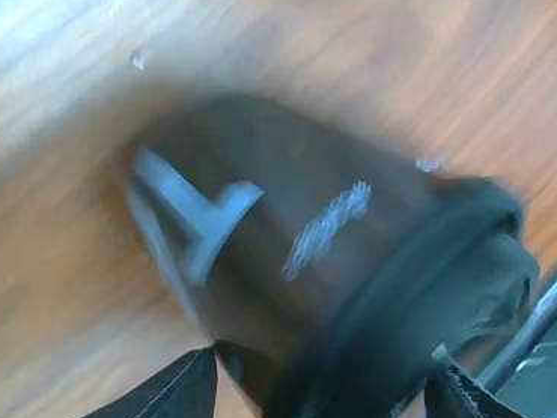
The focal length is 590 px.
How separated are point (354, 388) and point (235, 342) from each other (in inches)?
1.30

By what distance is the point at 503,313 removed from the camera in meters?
0.13

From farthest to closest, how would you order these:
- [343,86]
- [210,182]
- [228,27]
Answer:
[343,86] > [228,27] > [210,182]

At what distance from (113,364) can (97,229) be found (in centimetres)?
4.9

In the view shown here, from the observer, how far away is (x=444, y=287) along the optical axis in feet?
0.39

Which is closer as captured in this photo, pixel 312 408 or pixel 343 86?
pixel 312 408

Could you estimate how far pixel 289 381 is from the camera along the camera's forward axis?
4.78 inches

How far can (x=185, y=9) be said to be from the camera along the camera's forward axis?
19.8cm

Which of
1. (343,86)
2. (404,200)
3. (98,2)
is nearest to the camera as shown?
(404,200)

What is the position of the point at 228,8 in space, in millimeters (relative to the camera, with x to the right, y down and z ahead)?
(-16, -67, 205)

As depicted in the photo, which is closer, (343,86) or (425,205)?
(425,205)

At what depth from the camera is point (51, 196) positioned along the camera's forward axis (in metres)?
0.19

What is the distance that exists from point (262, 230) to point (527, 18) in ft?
0.67

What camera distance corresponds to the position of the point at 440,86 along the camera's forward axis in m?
0.26

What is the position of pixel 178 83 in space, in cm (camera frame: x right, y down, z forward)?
(-3.2, -4.1, 20.2)

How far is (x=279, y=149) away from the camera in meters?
0.16

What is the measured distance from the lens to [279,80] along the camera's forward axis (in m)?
0.22

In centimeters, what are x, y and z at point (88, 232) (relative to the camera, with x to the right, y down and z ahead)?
(-6.1, 0.8, 19.7)

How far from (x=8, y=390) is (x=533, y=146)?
259 millimetres

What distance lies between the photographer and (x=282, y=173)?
0.496 feet

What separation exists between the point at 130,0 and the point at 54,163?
0.178 ft

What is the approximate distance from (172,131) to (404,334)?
10.7 centimetres
